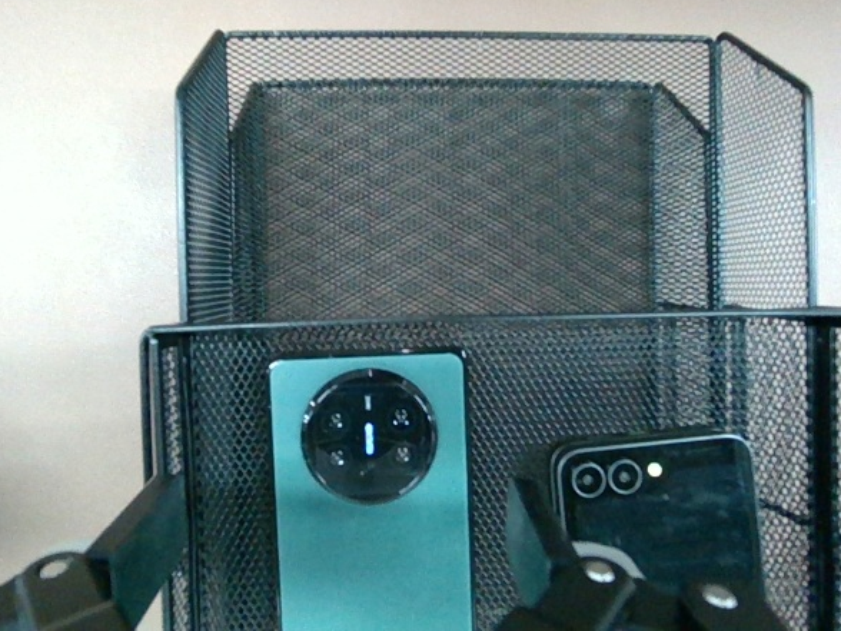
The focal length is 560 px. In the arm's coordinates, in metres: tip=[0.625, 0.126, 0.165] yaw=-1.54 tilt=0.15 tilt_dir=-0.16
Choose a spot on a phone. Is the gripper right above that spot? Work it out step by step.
Phone: at (369, 429)
Spot straight below the gripper: (353, 458)
Gap right in the picture ≈ 0.006 m
Gap up in the picture ≈ 0.011 m
Picture right, in the arm's axes = (cos(yaw), sin(yaw)) = (cos(-1.54), sin(-1.54)) = (0.031, -1.000)
Picture up, in the arm's axes = (-sin(yaw), cos(yaw)) = (1.000, 0.031)
Move = gap right × picture right + gap up × picture up = 0.006 × (0.031, -1.000) + 0.011 × (1.000, 0.031) = (0.011, -0.006) m
Goal = tip + move = (0.625, 0.126) + (0.011, -0.006) = (0.636, 0.120) m
Length of the move = √(0.011² + (-0.006)²) = 0.013 m
Lined up (within 0.02 m)? 0.013 < 0.02, so yes
